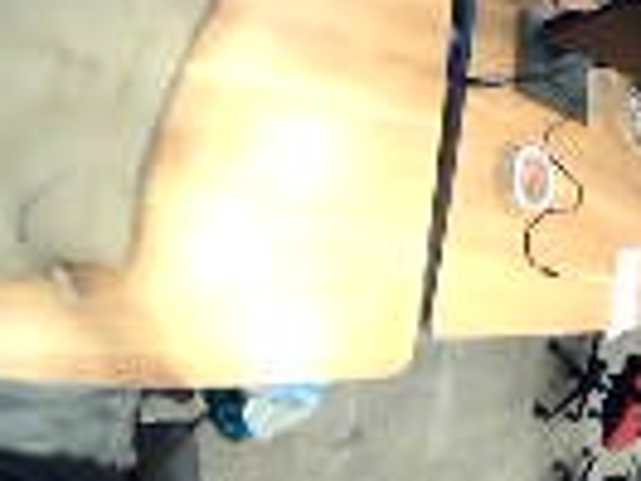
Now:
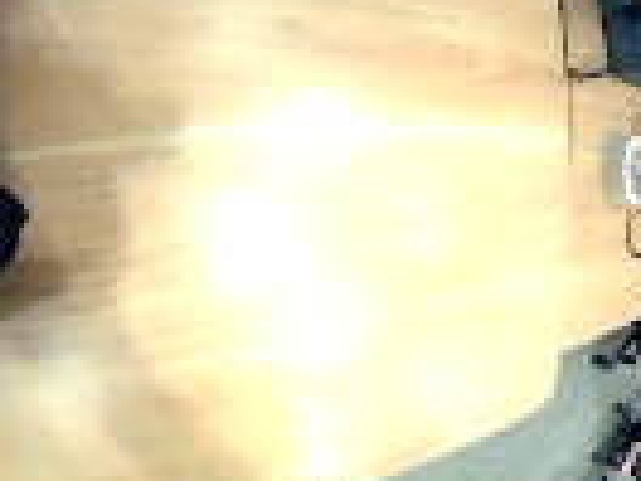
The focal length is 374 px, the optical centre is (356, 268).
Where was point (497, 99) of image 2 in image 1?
[368, 76]
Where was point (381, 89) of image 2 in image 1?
[264, 51]
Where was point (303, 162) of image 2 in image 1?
[193, 89]
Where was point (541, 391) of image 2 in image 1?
[403, 356]
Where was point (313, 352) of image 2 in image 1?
[170, 230]
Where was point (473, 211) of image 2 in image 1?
[330, 156]
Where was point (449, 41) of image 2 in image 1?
[331, 27]
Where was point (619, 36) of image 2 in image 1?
[533, 59]
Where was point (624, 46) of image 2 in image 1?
[535, 67]
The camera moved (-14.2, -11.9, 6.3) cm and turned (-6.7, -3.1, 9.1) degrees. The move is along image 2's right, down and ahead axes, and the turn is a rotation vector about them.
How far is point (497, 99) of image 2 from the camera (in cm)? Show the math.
In image 1: (368, 76)
Lens distortion: too large to triangulate
Estimated depth ≈ 33.2 cm
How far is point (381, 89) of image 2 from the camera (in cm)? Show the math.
In image 1: (264, 51)
Lens distortion: too large to triangulate
Estimated depth ≈ 28.3 cm
